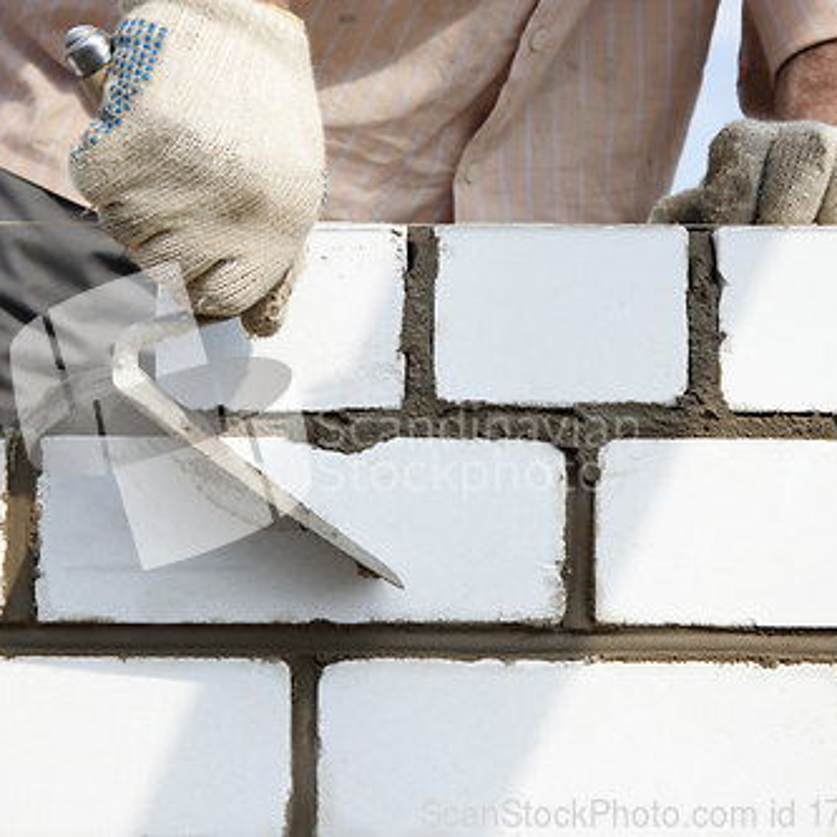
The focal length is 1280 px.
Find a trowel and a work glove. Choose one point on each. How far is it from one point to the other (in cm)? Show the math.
Trowel: at (182, 322), depth ≈ 58.4 cm
Work glove: at (808, 179), depth ≈ 61.7 cm
Gap across the image ≈ 30.8 cm
Depth gap = 61.7 - 58.4 = 3.3 cm
Total distance = sqrt(gap across the image^2 + depth gap^2) = sqrt(30.8^2 + 3.3^2) = 31.0 cm
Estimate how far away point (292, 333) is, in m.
0.633
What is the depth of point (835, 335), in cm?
62.7
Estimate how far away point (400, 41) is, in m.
0.740
